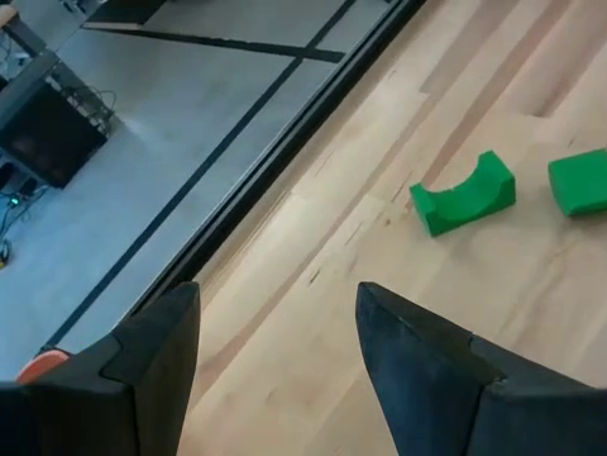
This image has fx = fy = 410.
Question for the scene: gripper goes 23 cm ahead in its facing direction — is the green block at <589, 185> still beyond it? nope
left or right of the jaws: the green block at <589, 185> right
